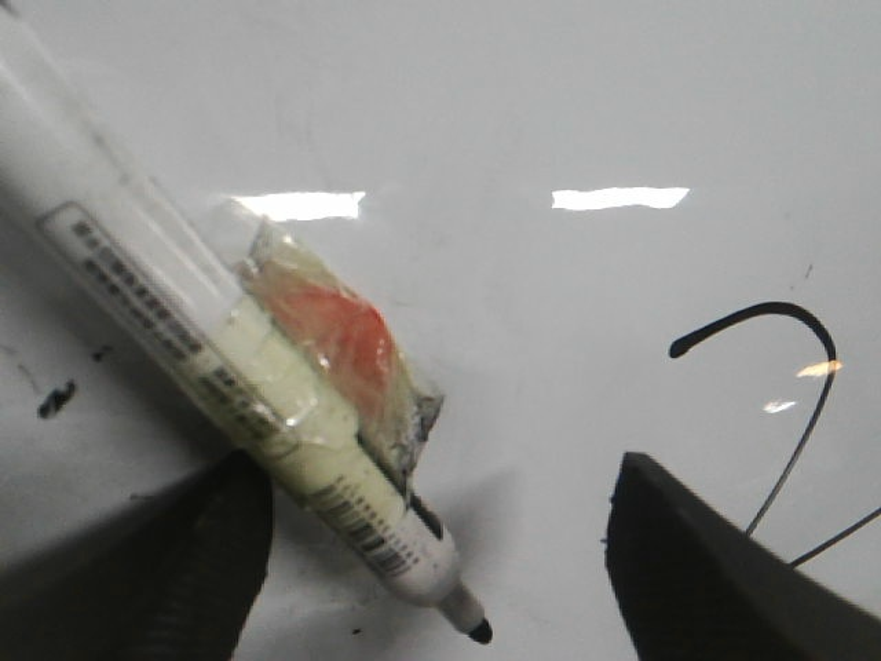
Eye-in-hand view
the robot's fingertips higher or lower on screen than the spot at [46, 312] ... Lower
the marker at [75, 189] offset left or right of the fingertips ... Left by 4.1 centimetres
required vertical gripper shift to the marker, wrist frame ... Up by 5.7 centimetres
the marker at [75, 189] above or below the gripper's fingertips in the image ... Above
